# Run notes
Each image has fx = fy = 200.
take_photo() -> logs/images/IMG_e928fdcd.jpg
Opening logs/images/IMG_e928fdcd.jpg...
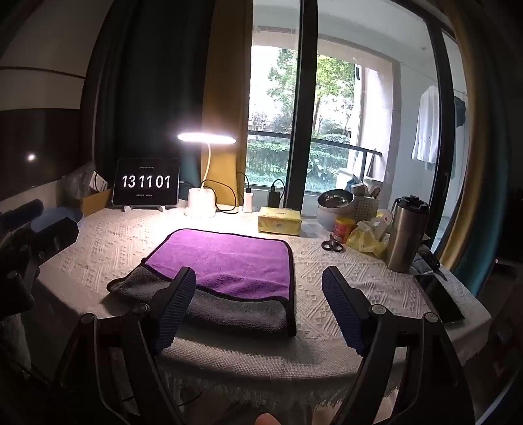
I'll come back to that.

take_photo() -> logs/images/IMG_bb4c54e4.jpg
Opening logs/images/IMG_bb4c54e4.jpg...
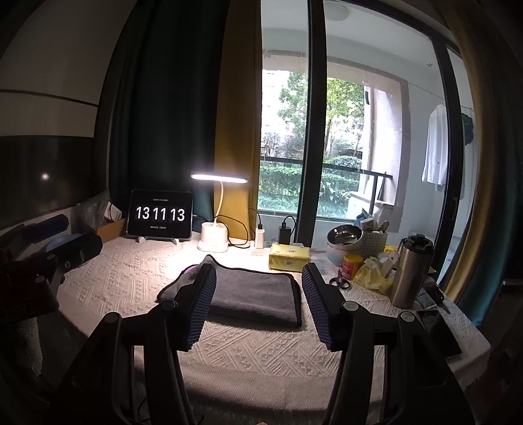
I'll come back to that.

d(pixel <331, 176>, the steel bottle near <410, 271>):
237.0 centimeters.
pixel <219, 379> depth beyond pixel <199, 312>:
13.0 centimeters.
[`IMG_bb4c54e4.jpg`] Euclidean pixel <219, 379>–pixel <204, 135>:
67.3 centimeters.
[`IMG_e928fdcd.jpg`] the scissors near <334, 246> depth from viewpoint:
50.5 centimeters.
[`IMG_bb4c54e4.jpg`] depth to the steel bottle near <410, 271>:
34.5 centimeters.
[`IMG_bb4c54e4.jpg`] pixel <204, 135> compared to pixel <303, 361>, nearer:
Pixel <303, 361>.
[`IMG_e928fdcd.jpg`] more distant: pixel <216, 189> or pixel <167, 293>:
Pixel <216, 189>.
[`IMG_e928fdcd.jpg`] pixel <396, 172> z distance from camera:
201.5 centimeters.
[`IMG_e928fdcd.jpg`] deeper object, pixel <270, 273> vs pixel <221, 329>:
Pixel <270, 273>.
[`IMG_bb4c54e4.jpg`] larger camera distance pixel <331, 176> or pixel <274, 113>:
Pixel <331, 176>.
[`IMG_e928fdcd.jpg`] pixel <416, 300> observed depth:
27.8 centimeters.
